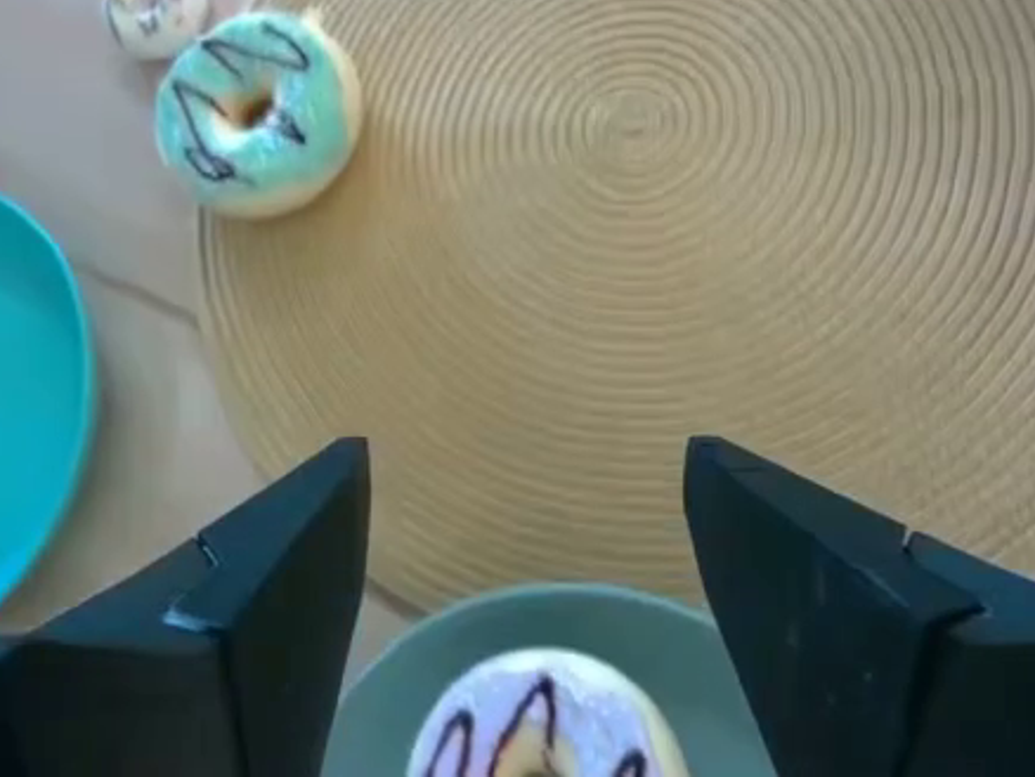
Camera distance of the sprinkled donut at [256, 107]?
Estimated at 29.8 centimetres.
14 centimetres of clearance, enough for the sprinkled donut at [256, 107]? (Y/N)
Y
